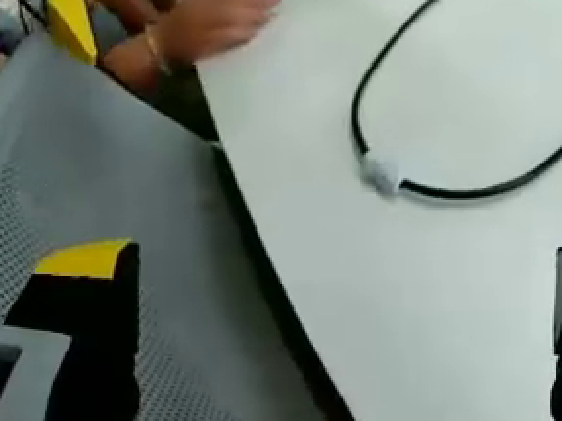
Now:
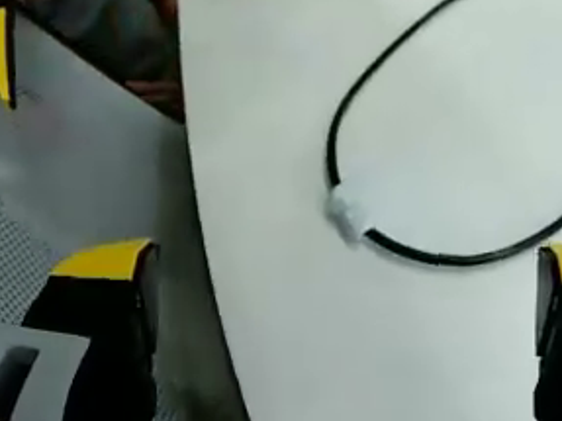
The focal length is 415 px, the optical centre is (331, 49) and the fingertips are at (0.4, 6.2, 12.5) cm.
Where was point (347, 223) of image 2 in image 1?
[382, 182]
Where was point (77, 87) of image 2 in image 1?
[109, 102]
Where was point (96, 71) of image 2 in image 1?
[123, 90]
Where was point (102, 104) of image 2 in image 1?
[135, 117]
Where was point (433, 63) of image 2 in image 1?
[429, 48]
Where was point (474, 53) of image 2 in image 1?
[461, 37]
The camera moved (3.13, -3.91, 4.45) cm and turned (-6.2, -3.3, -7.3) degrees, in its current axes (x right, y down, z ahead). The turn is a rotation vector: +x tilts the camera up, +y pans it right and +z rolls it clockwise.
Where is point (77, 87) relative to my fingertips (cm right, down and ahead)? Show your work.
Match in image 1: (109, 102)
Lens distortion: too large to triangulate
Depth by eye ≈ 27.4 cm
Right of the camera ≈ -19.4 cm
Down from the camera ≈ 2.9 cm
Offset = (right, down, depth) - fingertips = (-19.4, 2.9, 27.4) - (0.4, 6.2, 12.5) = (-19.8, -3.3, 14.9) cm
If I closed now, would that point be between the fingertips? no
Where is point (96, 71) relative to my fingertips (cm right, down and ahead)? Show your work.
Match in image 1: (123, 90)
Lens distortion: too large to triangulate
Depth by eye ≈ 30.3 cm
Right of the camera ≈ -19.3 cm
Down from the camera ≈ 1.8 cm
Offset = (right, down, depth) - fingertips = (-19.3, 1.8, 30.3) - (0.4, 6.2, 12.5) = (-19.7, -4.4, 17.8) cm
If I closed now, would that point be between the fingertips? no
